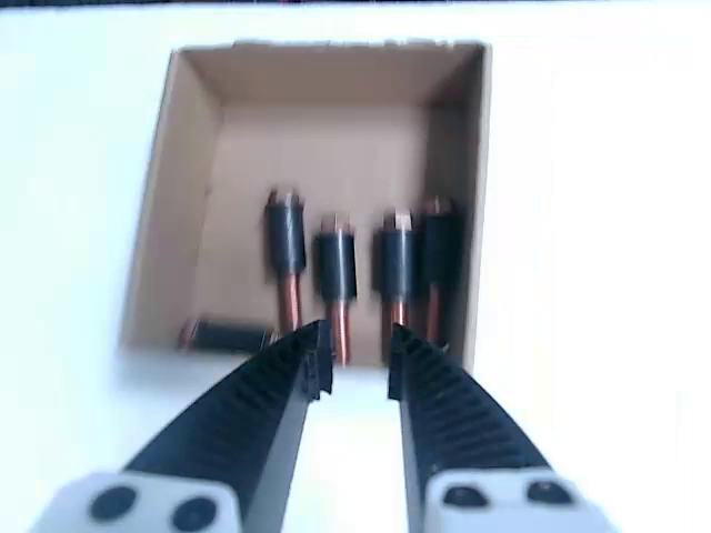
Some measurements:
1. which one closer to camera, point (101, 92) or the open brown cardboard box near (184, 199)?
open brown cardboard box near (184, 199)
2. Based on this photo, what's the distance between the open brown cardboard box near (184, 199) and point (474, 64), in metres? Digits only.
0.161
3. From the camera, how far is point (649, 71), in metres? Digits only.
0.273
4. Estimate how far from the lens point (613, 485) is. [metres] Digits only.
0.232
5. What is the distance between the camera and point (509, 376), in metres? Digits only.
0.249
